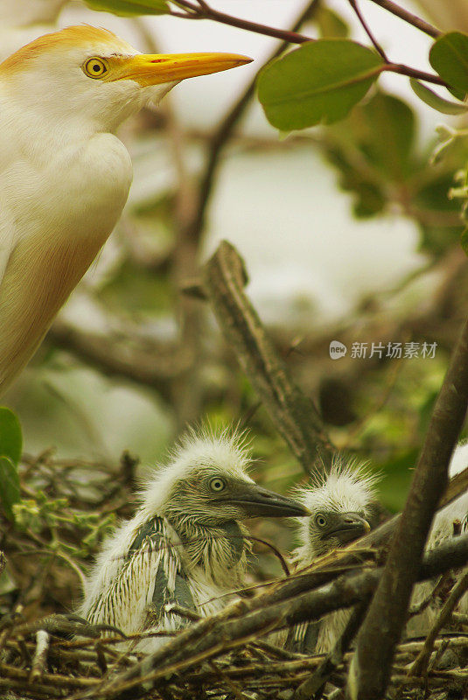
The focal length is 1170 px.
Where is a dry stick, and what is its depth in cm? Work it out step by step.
Pixel: (262, 359)
Endpoints: (212, 257), (315, 464)
Span in the image = √((315 - 212)² + (464 - 257)²) = 231 px
Physical span ≈ 11.8 cm
Depth = focal length × physical span / span in the image = 1170 × 11.8 / 231 = 59.8 cm
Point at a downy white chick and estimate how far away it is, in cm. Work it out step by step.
Pixel: (183, 539)
Endpoints: (113, 625), (247, 450)
Span in the image = √((247 - 113)² + (625 - 450)²) = 220 px
Physical span ≈ 10.0 cm
Depth = focal length × physical span / span in the image = 1170 × 10.0 / 220 = 53.2 cm
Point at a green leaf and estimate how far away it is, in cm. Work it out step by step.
Pixel: (317, 83)
Endpoints: (262, 106), (379, 56)
Span in the image = √((379 - 262)² + (106 - 56)²) = 127 px
Physical span ≈ 4.7 cm
Depth = focal length × physical span / span in the image = 1170 × 4.7 / 127 = 43.3 cm
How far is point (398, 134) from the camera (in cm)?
79.1
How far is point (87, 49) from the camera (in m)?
0.54
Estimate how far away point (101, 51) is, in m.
0.54
